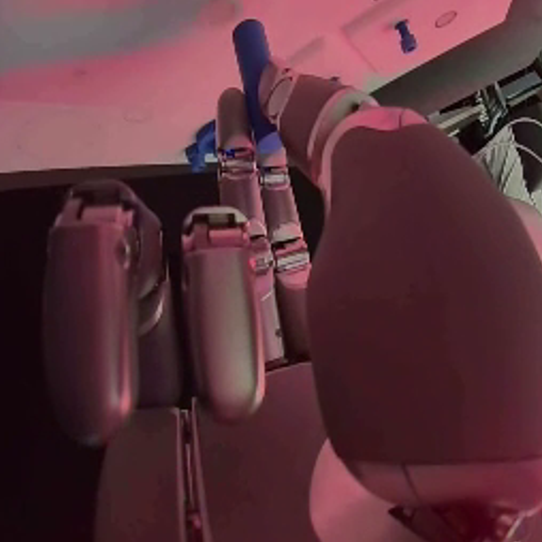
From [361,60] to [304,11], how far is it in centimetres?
9.5

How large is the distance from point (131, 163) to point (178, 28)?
0.550 feet

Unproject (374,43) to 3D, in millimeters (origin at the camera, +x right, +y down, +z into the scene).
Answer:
(79, -145, 187)

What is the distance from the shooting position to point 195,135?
264 millimetres

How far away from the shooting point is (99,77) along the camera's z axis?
0.456 ft

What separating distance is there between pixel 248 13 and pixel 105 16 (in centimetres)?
7.6

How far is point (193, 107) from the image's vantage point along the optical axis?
0.21m

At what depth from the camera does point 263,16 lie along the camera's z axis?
13.7cm

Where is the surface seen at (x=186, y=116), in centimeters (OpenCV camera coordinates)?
(-7.4, -9.9, 22.3)

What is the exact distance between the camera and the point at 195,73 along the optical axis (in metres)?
0.17

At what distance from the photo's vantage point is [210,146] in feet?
0.88

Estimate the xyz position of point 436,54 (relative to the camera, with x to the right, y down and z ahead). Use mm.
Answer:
(179, -189, 240)

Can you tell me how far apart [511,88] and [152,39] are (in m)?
1.47

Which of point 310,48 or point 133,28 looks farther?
point 310,48

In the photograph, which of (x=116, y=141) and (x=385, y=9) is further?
(x=116, y=141)

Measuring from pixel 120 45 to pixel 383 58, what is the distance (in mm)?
217

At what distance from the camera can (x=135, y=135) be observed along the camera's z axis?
0.729 ft

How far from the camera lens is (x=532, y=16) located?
0.19 m

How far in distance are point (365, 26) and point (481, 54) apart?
11.35 inches

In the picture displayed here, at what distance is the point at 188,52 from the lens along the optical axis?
0.485 feet
